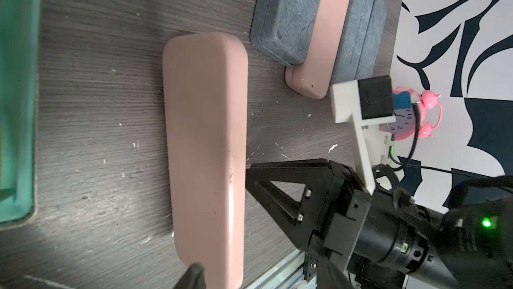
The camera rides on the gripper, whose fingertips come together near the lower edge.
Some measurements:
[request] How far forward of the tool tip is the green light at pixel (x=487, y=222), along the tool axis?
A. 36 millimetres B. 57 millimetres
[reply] A
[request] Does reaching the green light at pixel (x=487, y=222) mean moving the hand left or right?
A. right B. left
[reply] A
